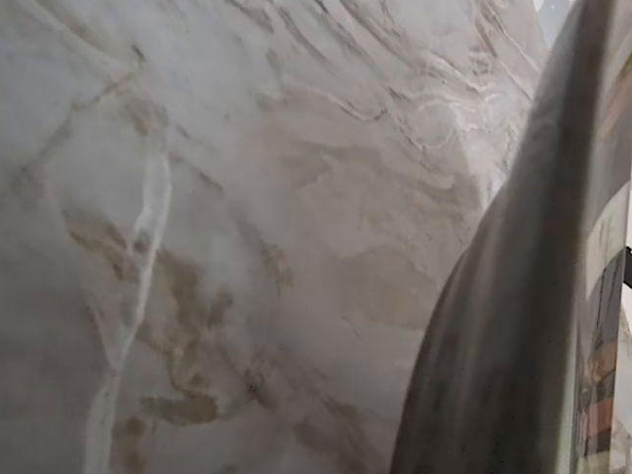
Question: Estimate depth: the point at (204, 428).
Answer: 15 centimetres.

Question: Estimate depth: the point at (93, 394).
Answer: 14 centimetres.

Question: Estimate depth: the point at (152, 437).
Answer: 14 centimetres.

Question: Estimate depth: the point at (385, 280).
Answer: 22 centimetres.

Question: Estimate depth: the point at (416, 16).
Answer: 29 centimetres.

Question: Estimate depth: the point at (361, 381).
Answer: 20 centimetres.

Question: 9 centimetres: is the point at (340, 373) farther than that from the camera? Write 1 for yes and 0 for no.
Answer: 1

